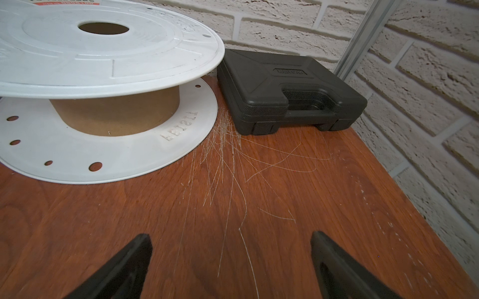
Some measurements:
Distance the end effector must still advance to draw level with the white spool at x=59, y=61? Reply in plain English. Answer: Along the tool axis, the white spool at x=59, y=61 sits beyond the tool tip by 90 millimeters.
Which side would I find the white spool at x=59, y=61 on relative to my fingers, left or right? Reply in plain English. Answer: With respect to the fingers, the white spool at x=59, y=61 is located on the left.
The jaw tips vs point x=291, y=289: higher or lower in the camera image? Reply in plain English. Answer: The jaw tips are higher in the camera image.
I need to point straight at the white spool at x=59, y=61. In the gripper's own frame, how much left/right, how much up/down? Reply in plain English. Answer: To center the white spool at x=59, y=61 on the tool axis, the gripper moves 145 millimeters left and 85 millimeters up.
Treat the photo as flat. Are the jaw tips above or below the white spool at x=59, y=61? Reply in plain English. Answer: In the photo, the jaw tips are below the white spool at x=59, y=61.
